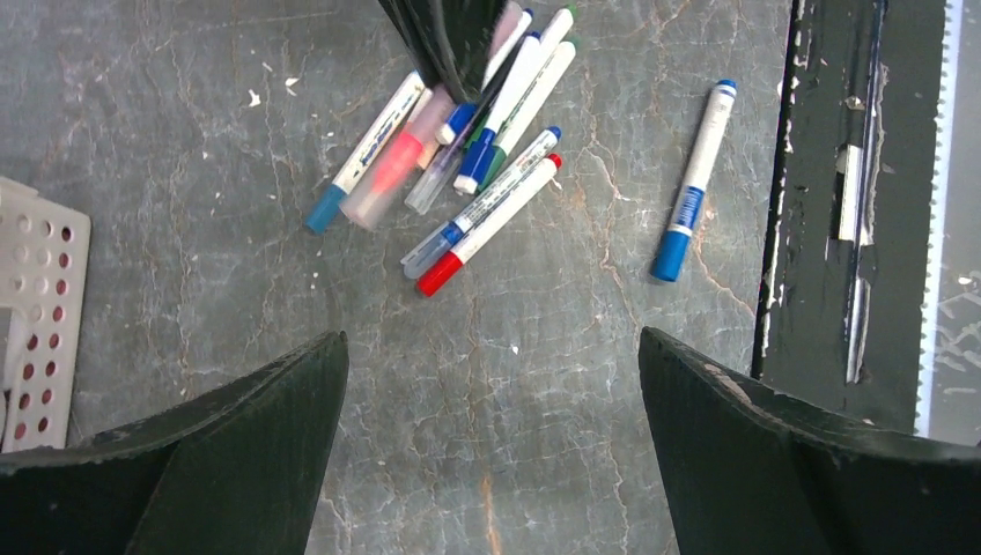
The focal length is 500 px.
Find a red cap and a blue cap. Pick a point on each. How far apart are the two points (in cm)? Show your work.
Red cap: at (441, 272), depth ~ 30.8 cm
Blue cap: at (665, 271), depth ~ 32.5 cm
Offset in the image plane ~ 14.4 cm
Depth offset = 32.5 - 30.8 = 1.7 cm
Straight-line distance = sqrt(offset in the image plane**2 + depth offset**2) = sqrt(14.4**2 + 1.7**2) = 14.5 cm
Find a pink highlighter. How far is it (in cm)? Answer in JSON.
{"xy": [366, 205], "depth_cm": 31.1}
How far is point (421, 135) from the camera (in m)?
0.310
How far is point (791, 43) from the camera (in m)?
0.358
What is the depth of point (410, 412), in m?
0.307
